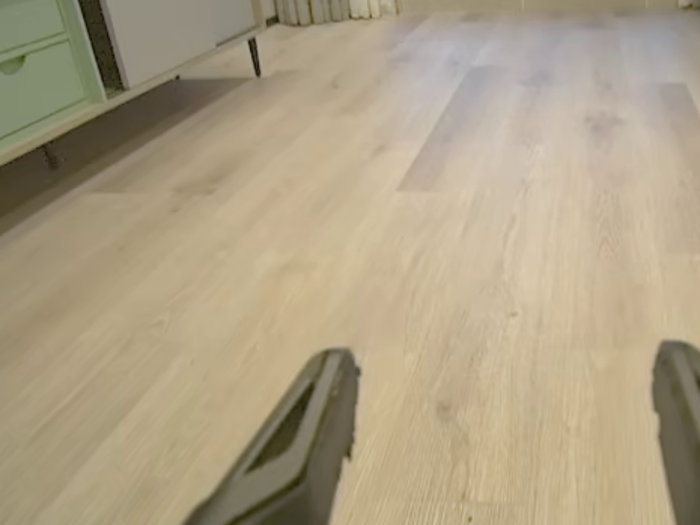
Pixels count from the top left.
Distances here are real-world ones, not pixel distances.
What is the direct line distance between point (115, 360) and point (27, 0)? 95 cm
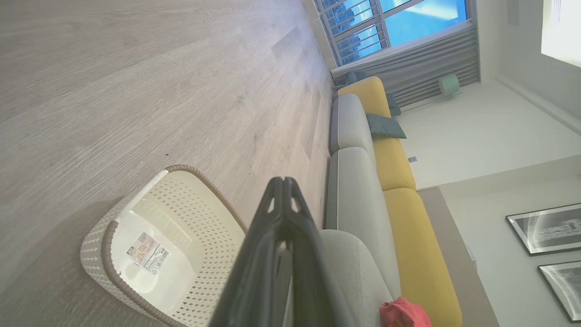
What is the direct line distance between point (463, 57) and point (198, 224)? 432 cm
